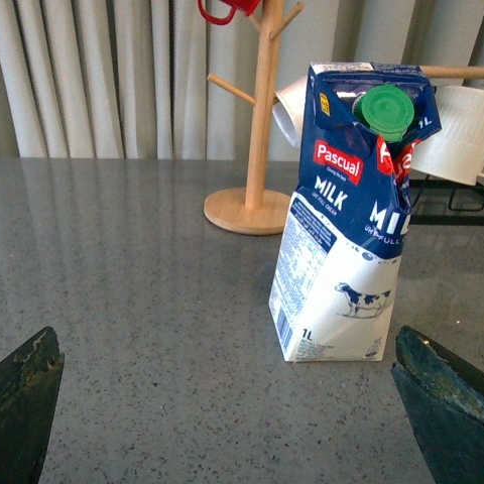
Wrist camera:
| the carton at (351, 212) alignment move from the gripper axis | Right: 3.6 in, down: 1.3 in |
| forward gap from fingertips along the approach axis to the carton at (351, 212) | 5.6 in |
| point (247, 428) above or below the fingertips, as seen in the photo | Below |
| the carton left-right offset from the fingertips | Right: 3.6 in |
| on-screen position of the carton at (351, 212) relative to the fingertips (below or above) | Above |
